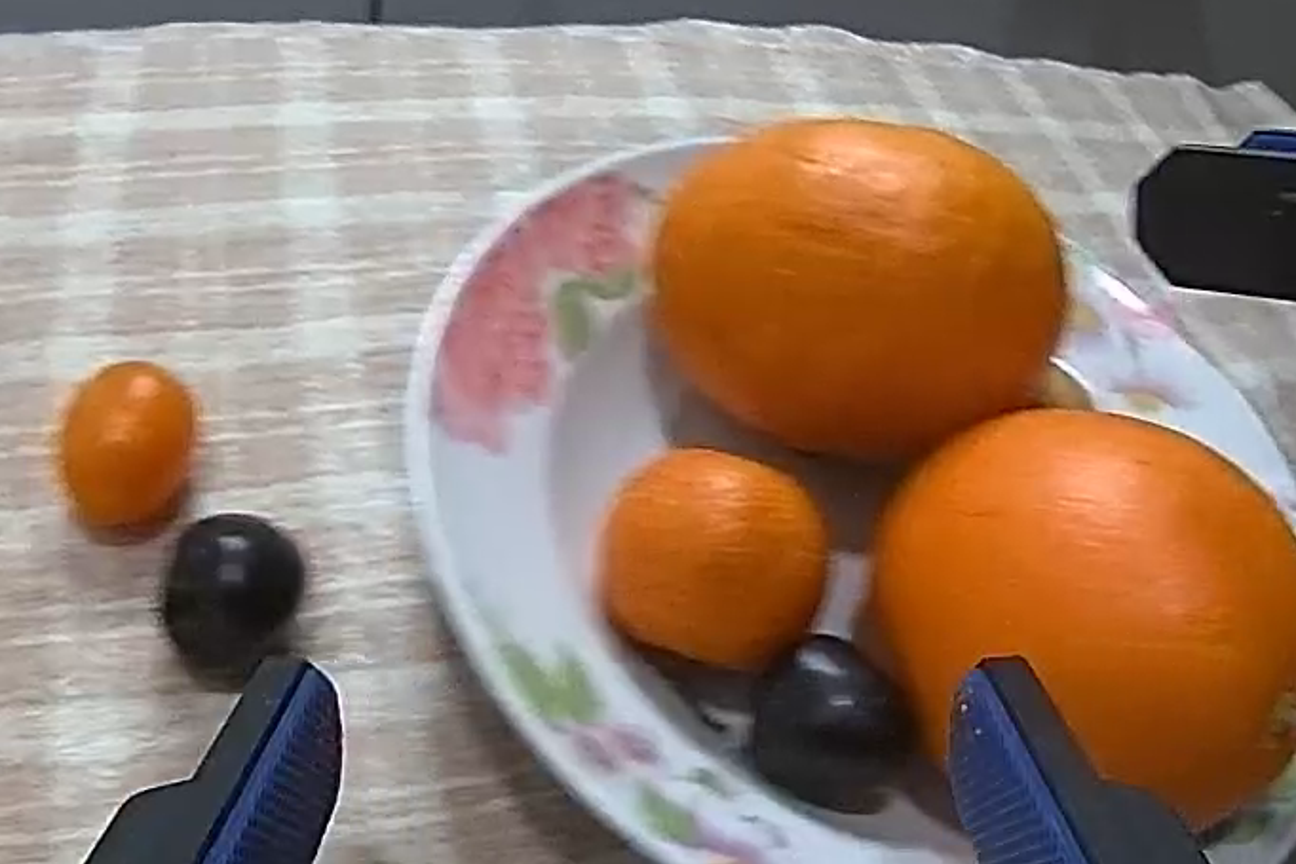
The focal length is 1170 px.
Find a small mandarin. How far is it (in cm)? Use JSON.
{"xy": [713, 553], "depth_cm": 16.7}
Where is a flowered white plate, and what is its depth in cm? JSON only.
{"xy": [510, 445], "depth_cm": 18.7}
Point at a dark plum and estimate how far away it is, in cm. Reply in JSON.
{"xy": [234, 591], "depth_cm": 16.0}
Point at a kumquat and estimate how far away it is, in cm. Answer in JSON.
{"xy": [124, 445], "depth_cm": 17.4}
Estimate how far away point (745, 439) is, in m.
0.225
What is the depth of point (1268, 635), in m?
0.136
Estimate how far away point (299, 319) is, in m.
0.226
